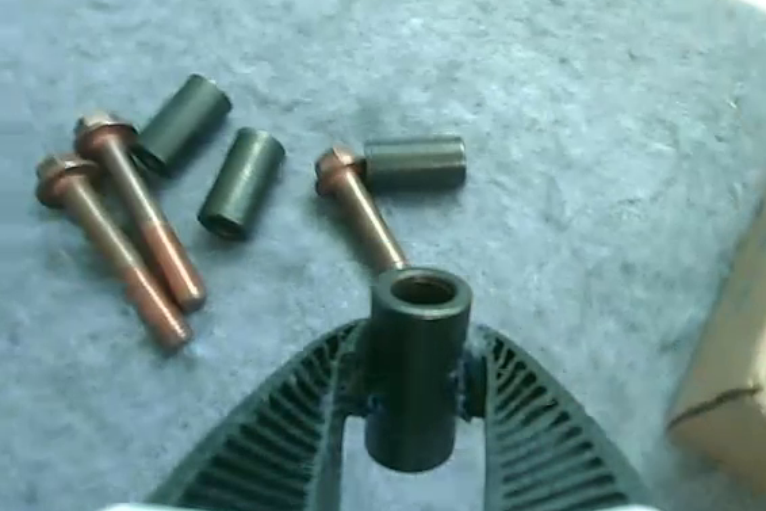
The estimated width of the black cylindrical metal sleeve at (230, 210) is 17 mm.
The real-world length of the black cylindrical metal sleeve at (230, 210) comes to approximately 38 mm.
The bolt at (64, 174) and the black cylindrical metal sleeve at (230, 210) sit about 55 mm from each other.
